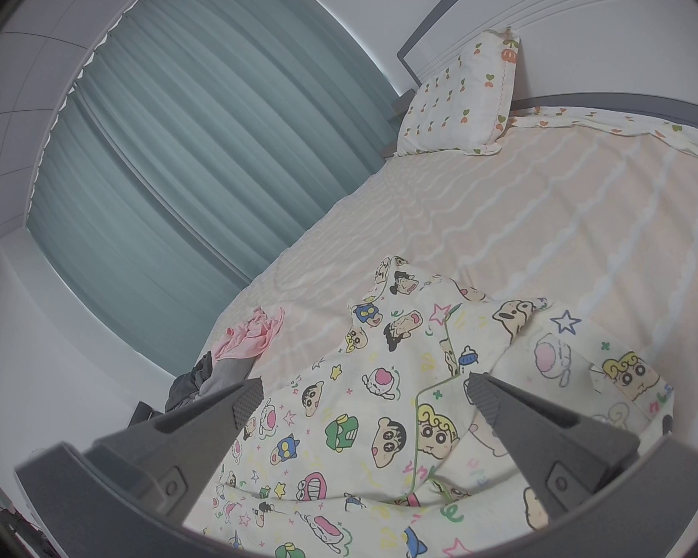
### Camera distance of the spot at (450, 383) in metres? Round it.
0.18

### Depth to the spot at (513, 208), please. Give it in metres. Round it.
0.27

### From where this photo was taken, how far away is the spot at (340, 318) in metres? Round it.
0.40

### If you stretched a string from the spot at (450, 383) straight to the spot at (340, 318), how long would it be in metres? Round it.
0.25

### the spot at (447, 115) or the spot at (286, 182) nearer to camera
spot at (447, 115)

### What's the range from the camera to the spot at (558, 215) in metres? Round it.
0.21

